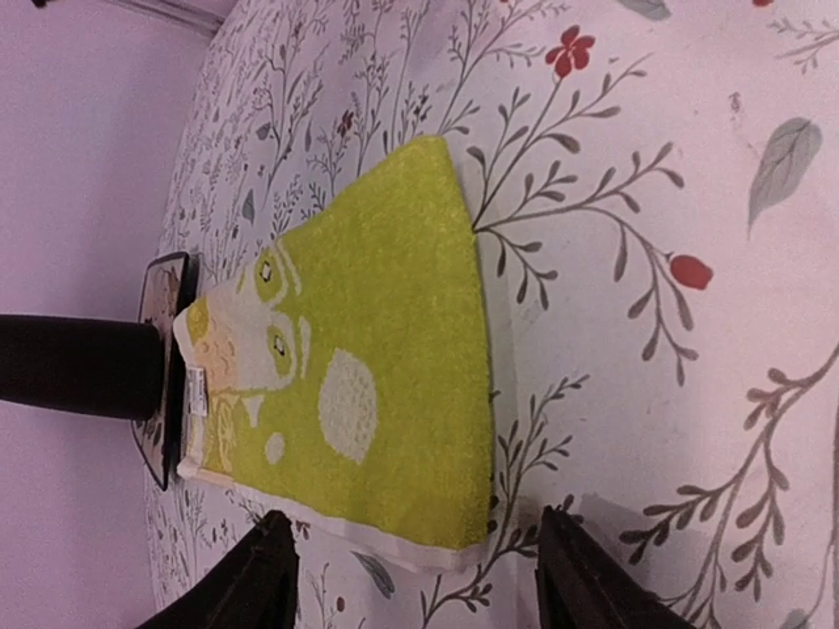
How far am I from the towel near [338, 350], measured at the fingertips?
Around 0.079m.

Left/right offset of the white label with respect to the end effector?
Left by 0.138m.

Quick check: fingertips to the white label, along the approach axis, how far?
Around 0.149m.

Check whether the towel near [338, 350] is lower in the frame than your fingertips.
No.

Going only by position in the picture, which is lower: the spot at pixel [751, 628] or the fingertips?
The spot at pixel [751, 628].

